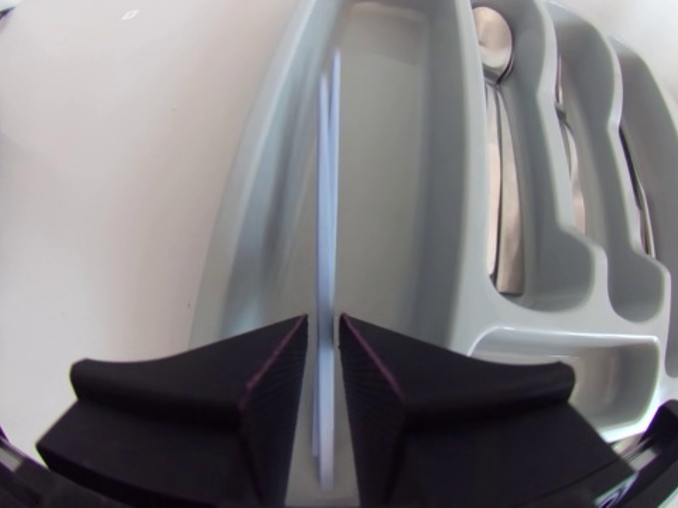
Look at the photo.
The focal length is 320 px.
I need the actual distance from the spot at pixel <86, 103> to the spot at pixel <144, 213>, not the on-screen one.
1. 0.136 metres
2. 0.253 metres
1. 0.136 metres
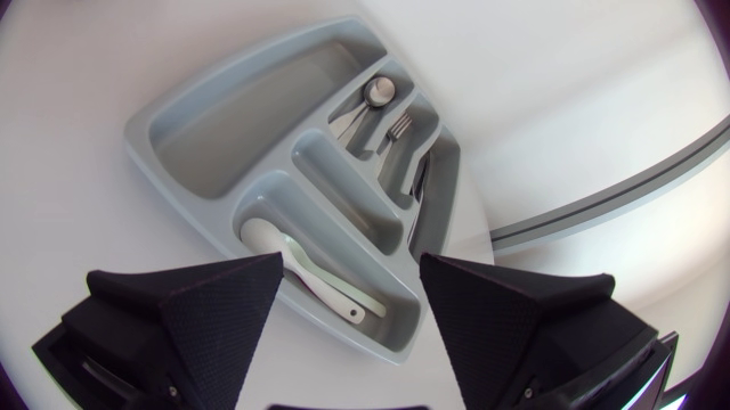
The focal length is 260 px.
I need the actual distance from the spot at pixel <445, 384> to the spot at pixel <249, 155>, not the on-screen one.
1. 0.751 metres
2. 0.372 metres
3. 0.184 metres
2. 0.372 metres
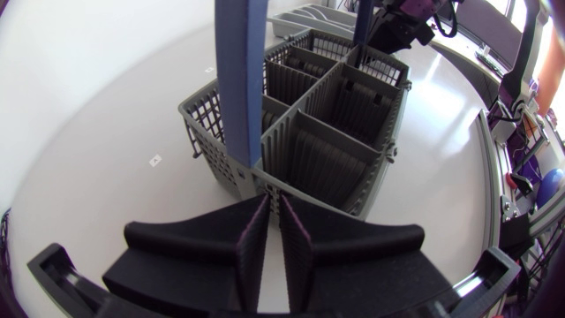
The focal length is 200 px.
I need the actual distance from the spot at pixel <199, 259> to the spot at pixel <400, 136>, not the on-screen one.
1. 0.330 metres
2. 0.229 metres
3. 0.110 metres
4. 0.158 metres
1. 0.330 metres
